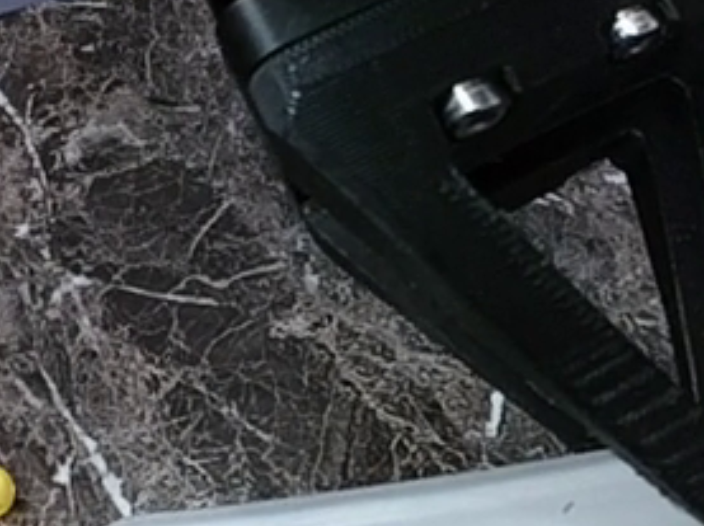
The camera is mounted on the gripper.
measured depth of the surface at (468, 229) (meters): 0.093
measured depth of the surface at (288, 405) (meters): 0.322
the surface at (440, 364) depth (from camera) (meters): 0.339
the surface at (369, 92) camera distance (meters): 0.090
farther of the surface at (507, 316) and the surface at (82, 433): surface at (82, 433)
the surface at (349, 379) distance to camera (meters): 0.332
